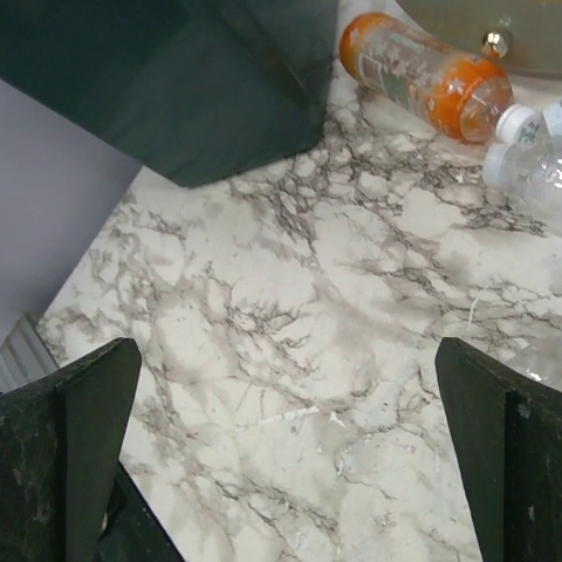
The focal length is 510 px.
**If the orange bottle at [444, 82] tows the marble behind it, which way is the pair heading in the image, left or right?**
Right

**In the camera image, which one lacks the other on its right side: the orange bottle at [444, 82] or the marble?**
The orange bottle

